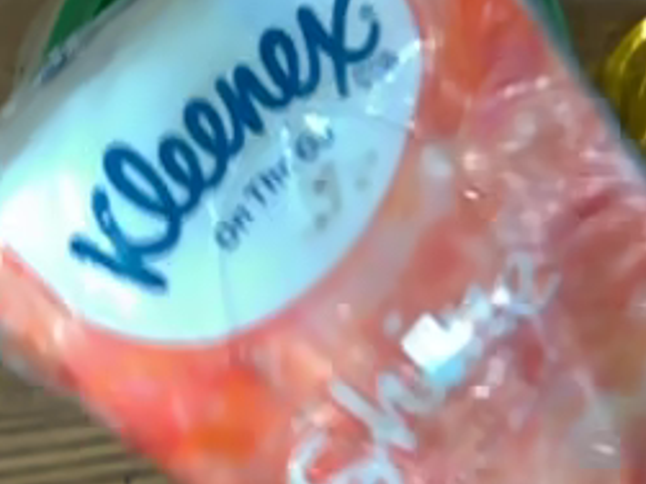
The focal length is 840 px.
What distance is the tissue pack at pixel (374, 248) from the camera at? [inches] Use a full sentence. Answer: In this image, the depth of the tissue pack at pixel (374, 248) is roughly 3.0in.
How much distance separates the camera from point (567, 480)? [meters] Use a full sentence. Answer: From the lens, point (567, 480) is about 0.090m away.
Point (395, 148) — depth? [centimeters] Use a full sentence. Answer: Along the camera's viewing axis, point (395, 148) is 7.3cm out.
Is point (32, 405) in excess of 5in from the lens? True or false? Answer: True
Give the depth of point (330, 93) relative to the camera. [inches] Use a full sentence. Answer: The depth of point (330, 93) is 2.7in.
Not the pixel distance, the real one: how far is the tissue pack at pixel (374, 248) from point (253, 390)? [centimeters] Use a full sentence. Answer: distance from the tissue pack at pixel (374, 248) to point (253, 390) is roughly 1.6cm
